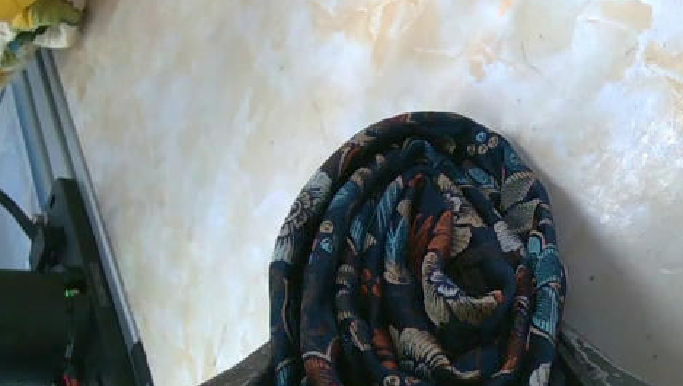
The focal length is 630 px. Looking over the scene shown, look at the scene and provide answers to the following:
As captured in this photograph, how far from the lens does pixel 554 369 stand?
110 mm

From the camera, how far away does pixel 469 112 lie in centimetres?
17.3

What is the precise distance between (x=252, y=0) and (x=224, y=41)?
24mm

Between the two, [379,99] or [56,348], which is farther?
[56,348]

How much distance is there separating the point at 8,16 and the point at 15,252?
0.195 metres

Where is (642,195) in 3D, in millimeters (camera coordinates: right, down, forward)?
(66, 0, 129)

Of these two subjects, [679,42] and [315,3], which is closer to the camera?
[679,42]

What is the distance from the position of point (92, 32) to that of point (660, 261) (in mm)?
405

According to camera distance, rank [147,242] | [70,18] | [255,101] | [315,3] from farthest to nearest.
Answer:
[70,18]
[147,242]
[255,101]
[315,3]

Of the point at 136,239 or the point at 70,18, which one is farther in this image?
the point at 70,18

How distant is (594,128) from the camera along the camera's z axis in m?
0.141

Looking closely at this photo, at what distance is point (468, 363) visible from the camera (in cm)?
11.2

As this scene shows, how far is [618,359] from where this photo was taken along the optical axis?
0.128 m

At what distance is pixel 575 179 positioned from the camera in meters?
0.143

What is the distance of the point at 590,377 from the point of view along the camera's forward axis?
98mm

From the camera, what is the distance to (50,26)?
44.6 cm

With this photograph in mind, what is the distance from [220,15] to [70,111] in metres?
0.206

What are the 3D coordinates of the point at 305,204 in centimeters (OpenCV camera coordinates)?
(-0.7, 0.3, 13.0)

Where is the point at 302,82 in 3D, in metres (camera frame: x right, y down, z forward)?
(-0.013, -0.040, 0.242)

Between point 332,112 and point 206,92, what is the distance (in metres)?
0.099

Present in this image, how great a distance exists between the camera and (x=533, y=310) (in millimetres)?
115

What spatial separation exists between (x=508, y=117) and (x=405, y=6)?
0.194 feet

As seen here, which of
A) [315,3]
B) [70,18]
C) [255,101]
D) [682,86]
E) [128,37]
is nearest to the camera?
[682,86]
